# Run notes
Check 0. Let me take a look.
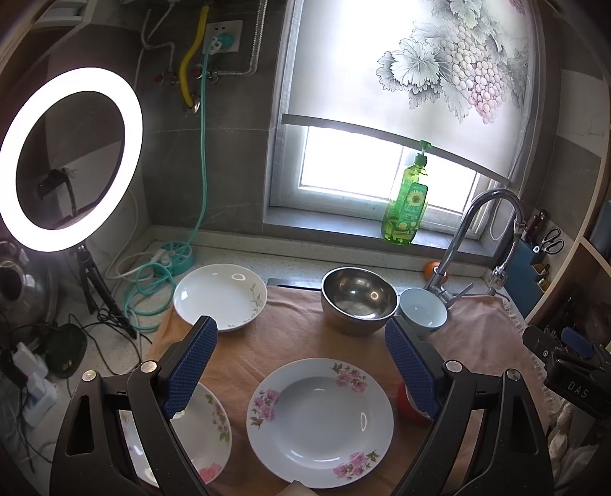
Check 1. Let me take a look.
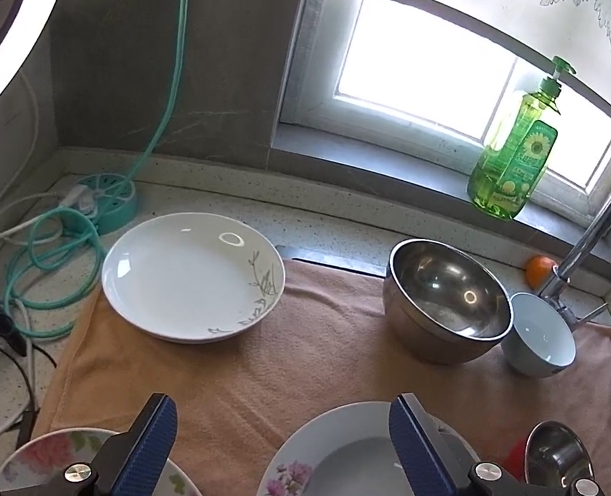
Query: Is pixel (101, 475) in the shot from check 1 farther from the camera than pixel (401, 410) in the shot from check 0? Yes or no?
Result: No.
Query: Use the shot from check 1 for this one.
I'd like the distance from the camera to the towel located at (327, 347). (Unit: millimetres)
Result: 340mm.
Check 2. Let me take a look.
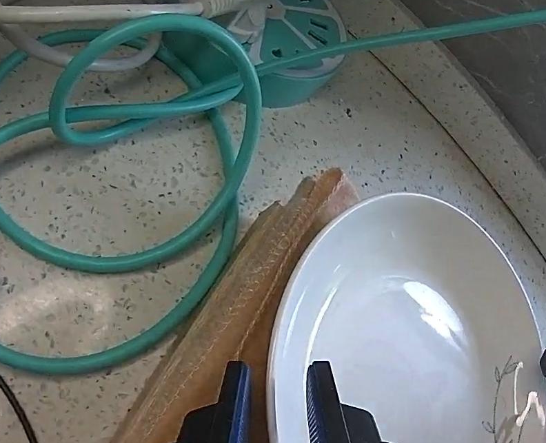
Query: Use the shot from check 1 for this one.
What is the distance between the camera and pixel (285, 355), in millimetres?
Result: 322mm.
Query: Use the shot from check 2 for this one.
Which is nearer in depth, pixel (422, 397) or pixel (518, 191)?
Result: Pixel (422, 397).
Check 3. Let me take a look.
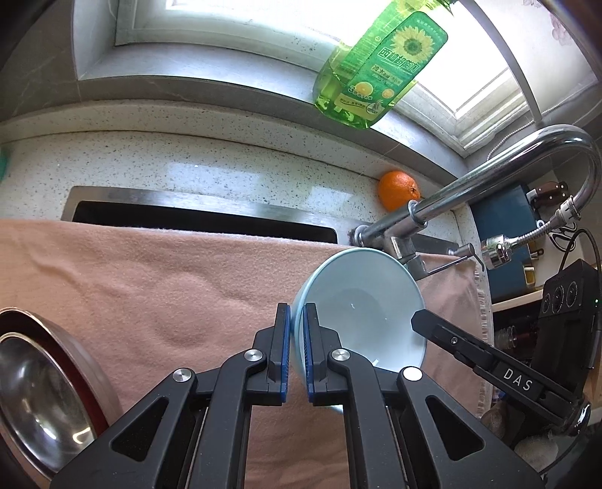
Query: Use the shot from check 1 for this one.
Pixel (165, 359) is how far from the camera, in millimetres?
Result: 289mm.
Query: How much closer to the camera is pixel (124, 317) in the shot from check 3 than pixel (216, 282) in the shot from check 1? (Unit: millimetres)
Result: 222mm.
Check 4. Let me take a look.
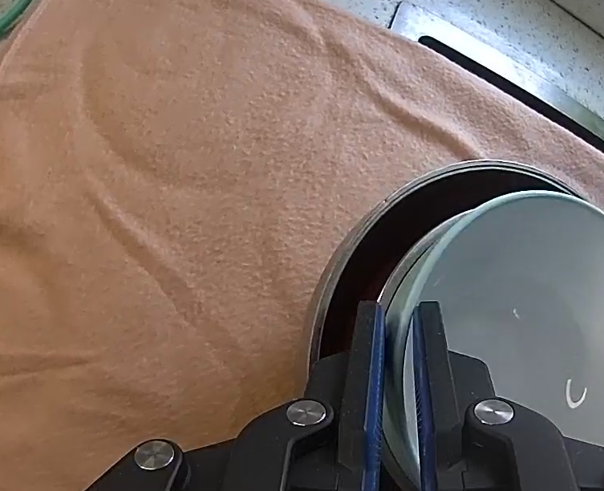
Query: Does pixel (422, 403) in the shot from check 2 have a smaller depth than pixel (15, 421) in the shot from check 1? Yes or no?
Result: Yes.
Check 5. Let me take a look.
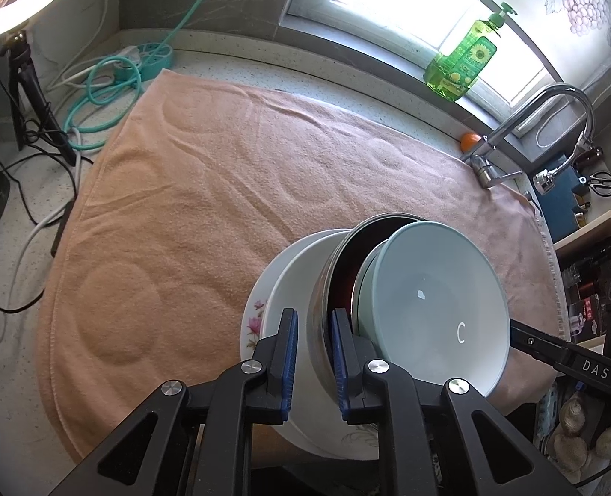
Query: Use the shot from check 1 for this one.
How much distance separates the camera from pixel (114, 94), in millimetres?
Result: 459mm.
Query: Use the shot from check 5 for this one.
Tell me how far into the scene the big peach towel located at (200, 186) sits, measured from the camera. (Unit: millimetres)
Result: 236mm.
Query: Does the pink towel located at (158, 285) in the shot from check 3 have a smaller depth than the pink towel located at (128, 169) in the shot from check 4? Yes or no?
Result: Yes.
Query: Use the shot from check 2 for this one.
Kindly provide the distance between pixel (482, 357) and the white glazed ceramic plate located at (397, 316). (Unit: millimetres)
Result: 65mm.
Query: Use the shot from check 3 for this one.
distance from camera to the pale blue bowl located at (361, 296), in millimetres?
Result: 164mm.
